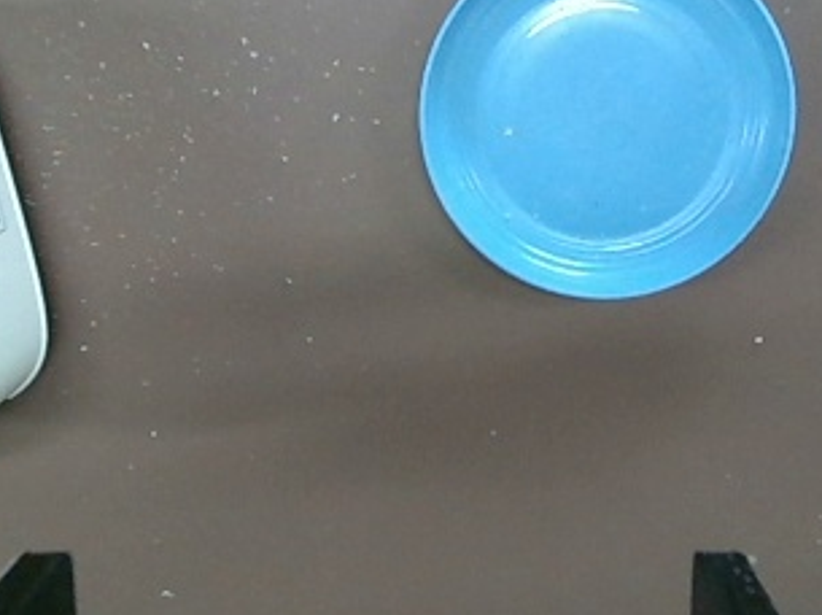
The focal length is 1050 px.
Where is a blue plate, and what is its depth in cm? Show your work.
Location: (610, 98)
Endpoints: (421, 111), (793, 111)
Apparent size = 793 - 421 = 372 px
True size: about 19.6 cm
Distance = focal length * true size / apparent size = 1050 * 19.6 / 372 = 55.3 cm
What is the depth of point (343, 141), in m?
0.579
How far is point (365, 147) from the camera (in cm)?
57.9
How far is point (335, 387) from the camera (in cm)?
60.1
